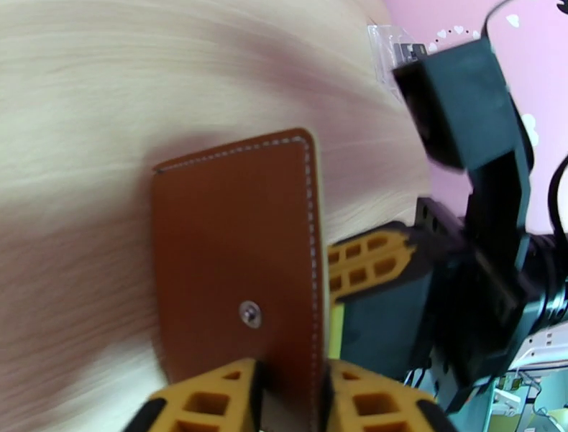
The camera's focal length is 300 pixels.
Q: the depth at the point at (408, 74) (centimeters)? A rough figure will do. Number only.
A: 9
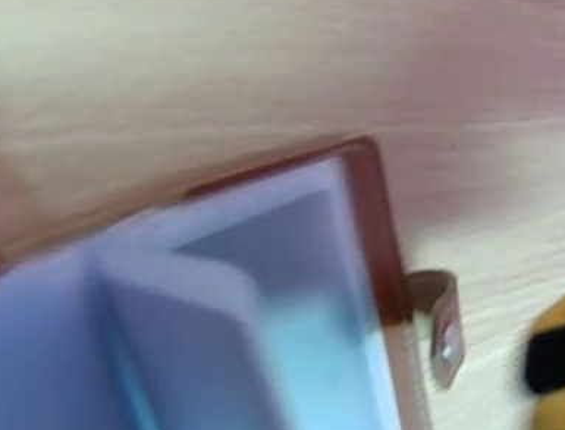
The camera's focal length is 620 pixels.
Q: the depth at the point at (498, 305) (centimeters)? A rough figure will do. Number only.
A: 21
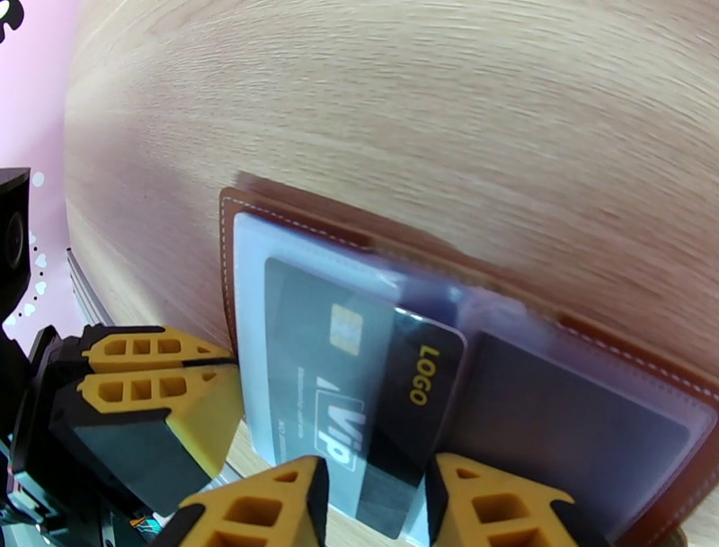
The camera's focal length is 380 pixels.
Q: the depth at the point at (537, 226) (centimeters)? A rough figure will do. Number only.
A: 7
